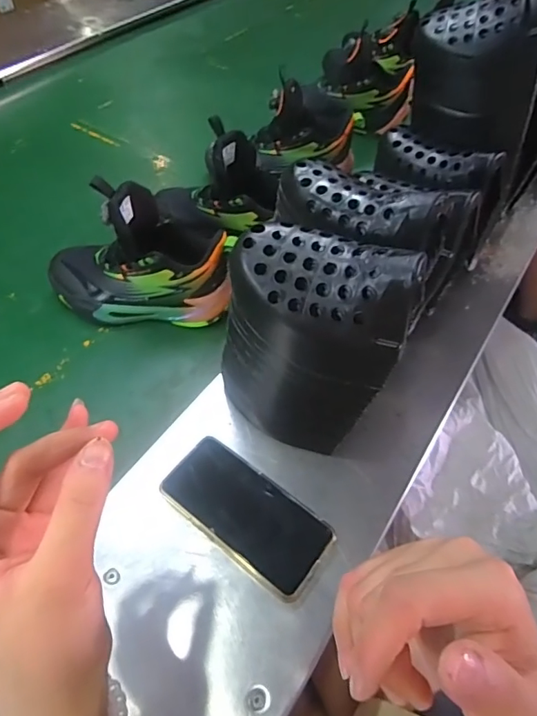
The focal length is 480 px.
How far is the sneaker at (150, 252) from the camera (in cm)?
58.8
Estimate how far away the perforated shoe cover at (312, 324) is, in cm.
43.9
